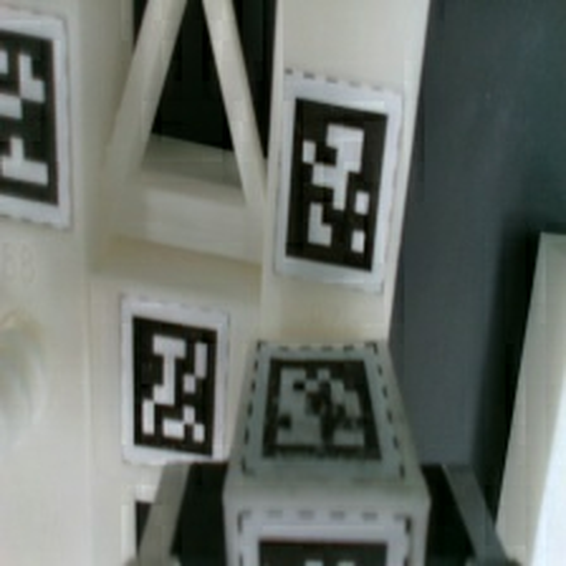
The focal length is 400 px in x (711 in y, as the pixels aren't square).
the spot at pixel (488, 428) depth value (inches) = 8.2
depth reading for the spot at pixel (213, 309) (inches) = 3.8
greater camera distance (the spot at pixel (435, 425), the spot at pixel (34, 526)) = spot at pixel (435, 425)
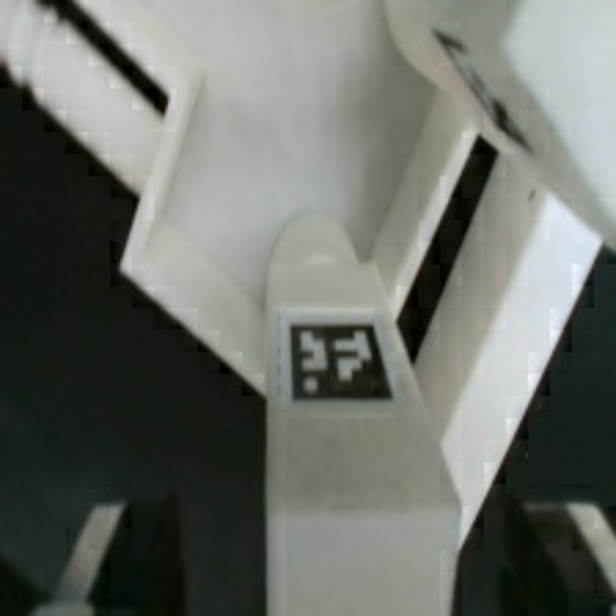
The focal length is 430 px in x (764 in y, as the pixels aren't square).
the spot at pixel (196, 424) depth value (inches) = 6.3
depth reading for the spot at pixel (207, 259) (inches) = 5.7
greater camera distance (the spot at pixel (573, 70), the spot at pixel (347, 438)) = spot at pixel (347, 438)
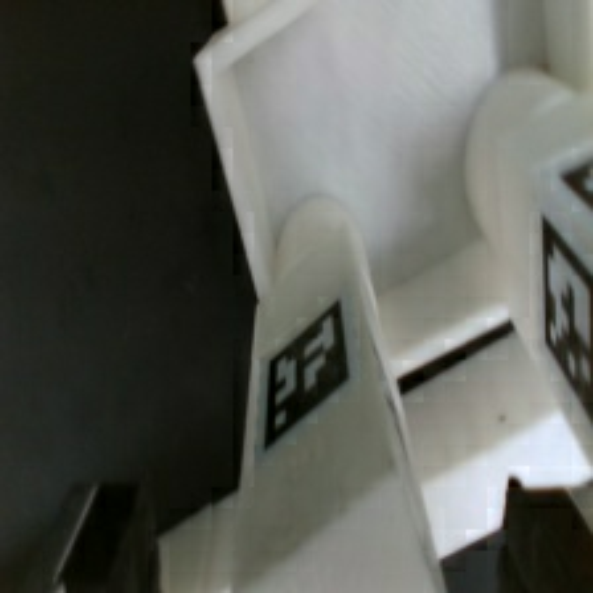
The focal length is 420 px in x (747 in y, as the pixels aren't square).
the spot at pixel (284, 72) depth value (inches) = 5.3
depth reading for the spot at pixel (141, 141) (inches) = 5.5
greater camera distance (the spot at pixel (469, 157), the spot at pixel (565, 186)) = spot at pixel (469, 157)
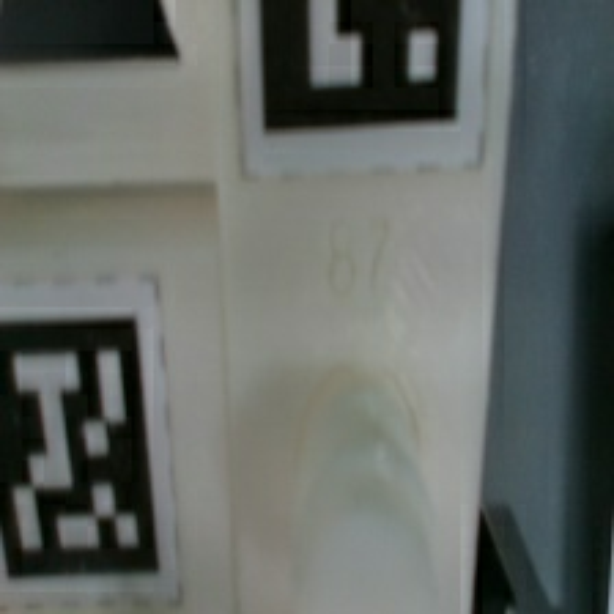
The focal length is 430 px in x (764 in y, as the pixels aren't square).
the spot at pixel (593, 453) depth value (inches) = 6.5
depth reading for the spot at pixel (598, 522) (inches) = 6.7
